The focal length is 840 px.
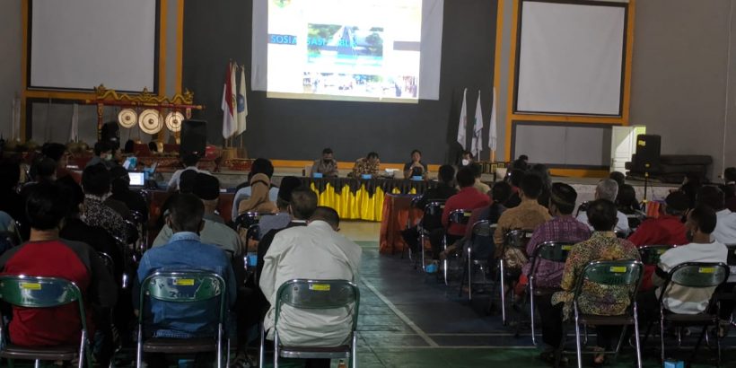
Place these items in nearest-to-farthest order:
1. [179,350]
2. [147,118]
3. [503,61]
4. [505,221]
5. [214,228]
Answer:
[179,350] → [214,228] → [505,221] → [147,118] → [503,61]

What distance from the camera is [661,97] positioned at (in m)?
16.8

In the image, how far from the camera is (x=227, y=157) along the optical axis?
46.9 ft

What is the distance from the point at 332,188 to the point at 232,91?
383 cm

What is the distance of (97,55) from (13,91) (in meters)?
1.60

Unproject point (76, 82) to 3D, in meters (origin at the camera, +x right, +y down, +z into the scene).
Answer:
(-5.36, -1.87, 15.48)

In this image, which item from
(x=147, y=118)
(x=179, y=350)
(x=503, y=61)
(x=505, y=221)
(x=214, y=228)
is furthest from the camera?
(x=503, y=61)

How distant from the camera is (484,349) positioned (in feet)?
18.2

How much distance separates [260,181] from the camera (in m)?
6.73

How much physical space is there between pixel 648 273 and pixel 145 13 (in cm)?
1245

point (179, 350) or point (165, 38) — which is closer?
point (179, 350)

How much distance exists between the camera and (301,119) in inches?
650

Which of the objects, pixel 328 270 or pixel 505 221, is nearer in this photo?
pixel 328 270

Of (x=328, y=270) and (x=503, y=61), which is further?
(x=503, y=61)

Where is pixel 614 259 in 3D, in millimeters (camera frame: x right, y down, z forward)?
(1361, 419, 4652)

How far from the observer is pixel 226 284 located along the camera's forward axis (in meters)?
3.81

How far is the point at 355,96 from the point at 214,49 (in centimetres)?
283

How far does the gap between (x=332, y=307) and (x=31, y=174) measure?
428 cm

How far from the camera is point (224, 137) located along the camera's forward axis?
1545 cm

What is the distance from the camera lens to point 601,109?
58.1 ft

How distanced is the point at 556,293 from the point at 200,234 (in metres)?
2.06

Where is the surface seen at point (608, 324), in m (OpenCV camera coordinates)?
(1.34, 0.78, 4.68)

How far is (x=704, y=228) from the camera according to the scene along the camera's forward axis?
195 inches
